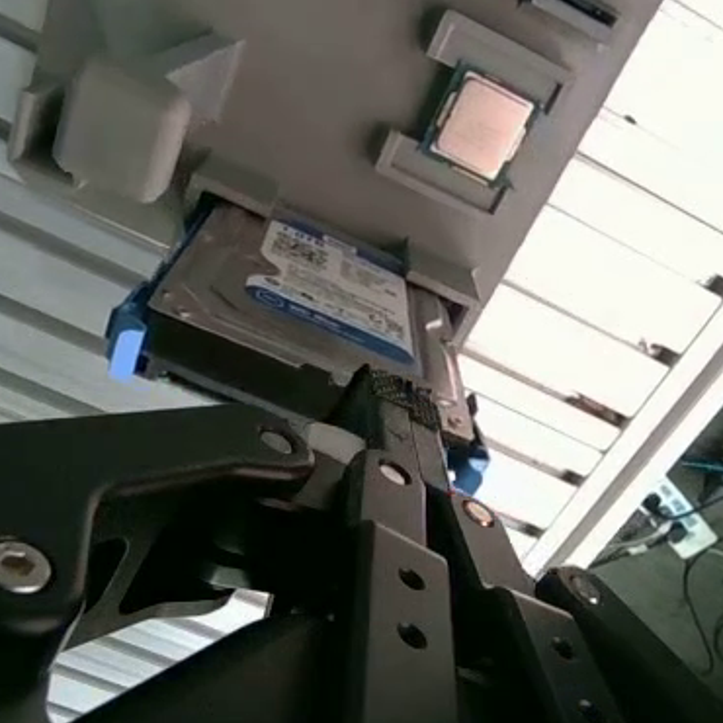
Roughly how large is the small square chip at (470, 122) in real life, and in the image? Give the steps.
Physical size ≈ 3.5 cm
Edges: (442, 108), (519, 146)
Apparent size = √((519 − 442)² + (146 − 108)²) = 86 px
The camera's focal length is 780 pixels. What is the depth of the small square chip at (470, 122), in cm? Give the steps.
Depth = focal length × physical size / apparent size = 780 × 3.5 / 86 = 31.7 cm
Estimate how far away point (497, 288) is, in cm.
35.8
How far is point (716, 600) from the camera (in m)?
1.522
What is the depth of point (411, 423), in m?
0.149
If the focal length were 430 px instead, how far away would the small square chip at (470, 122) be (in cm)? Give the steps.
Depth = focal length × physical size / apparent size = 430 × 3.5 / 86 = 17.5 cm
